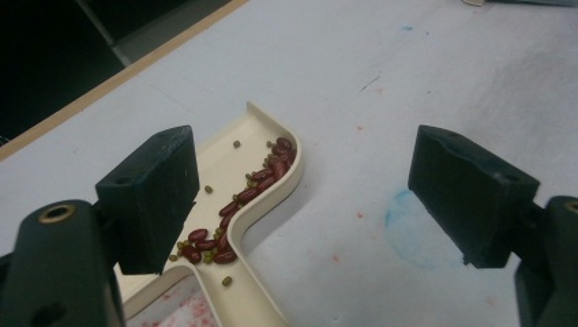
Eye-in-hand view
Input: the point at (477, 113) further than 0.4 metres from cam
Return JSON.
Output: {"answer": false}
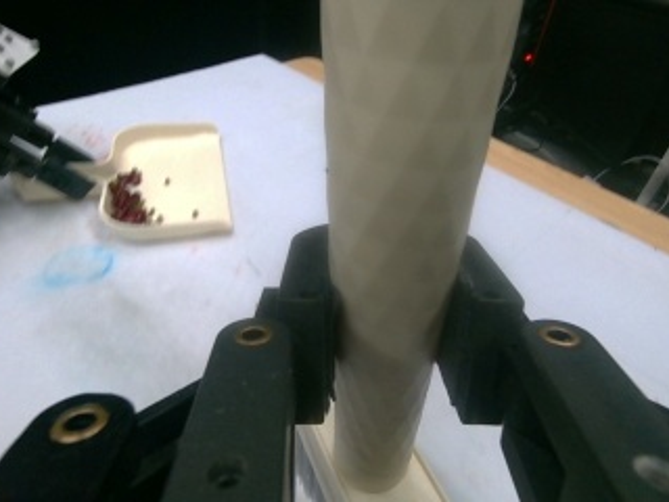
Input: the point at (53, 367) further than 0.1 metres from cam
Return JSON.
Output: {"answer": true}
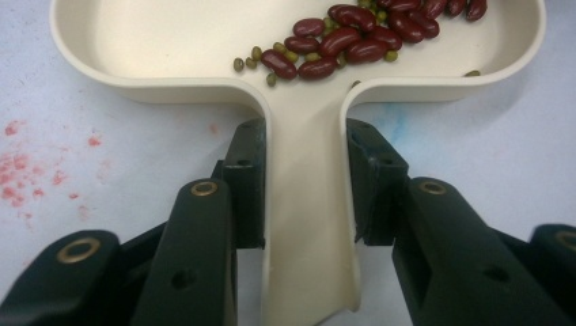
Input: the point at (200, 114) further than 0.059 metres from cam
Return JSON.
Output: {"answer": true}
